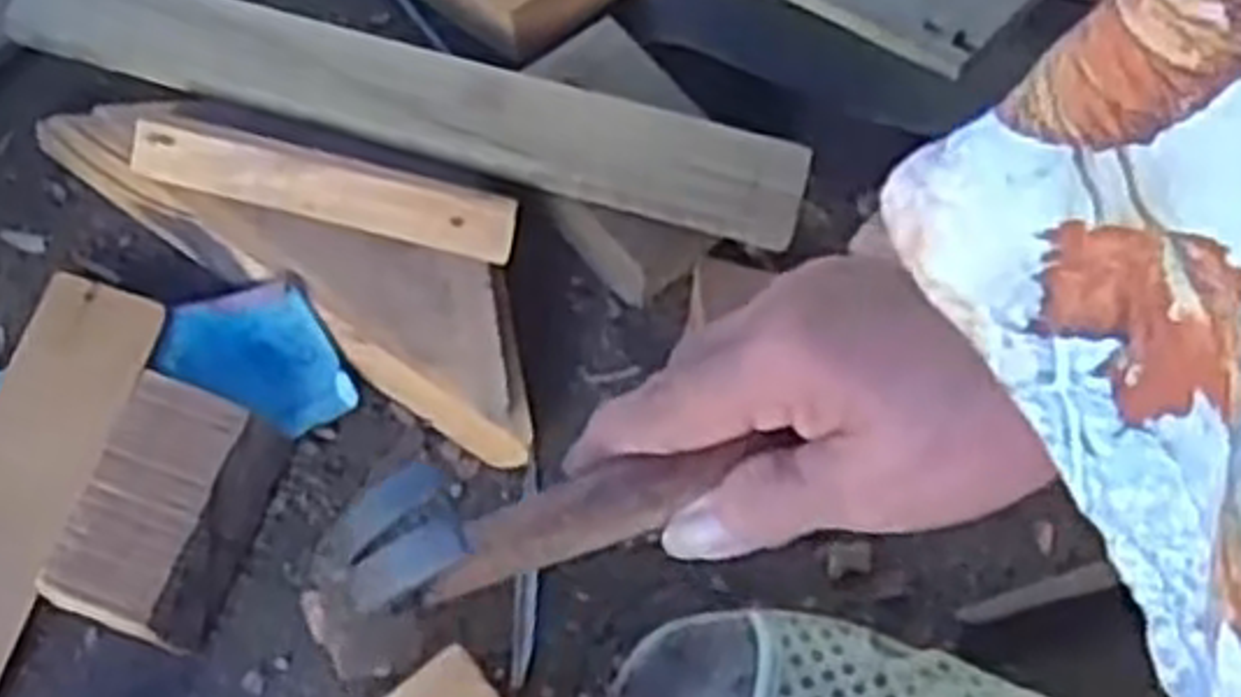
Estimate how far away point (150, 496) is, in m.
0.498
